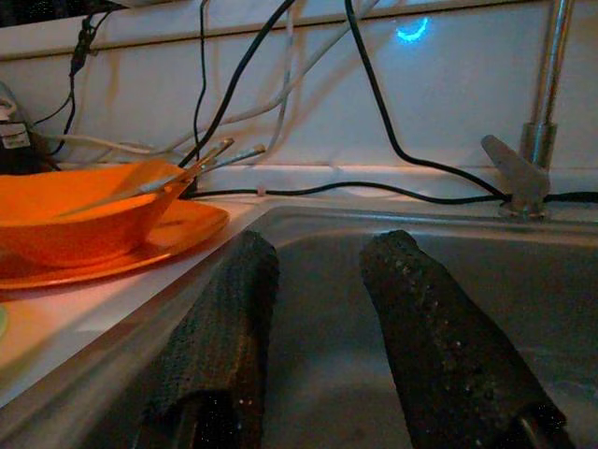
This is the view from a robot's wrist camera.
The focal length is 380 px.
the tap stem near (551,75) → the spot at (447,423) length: 35.0 centimeters
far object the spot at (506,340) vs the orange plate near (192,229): the orange plate near (192,229)
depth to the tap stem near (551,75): 31.2 centimeters
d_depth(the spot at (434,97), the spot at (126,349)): 17.9 centimeters
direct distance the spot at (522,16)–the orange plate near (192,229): 35.3 centimeters
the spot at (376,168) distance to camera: 42.9 centimeters
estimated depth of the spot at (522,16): 33.6 centimeters
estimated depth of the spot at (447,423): 6.1 centimeters
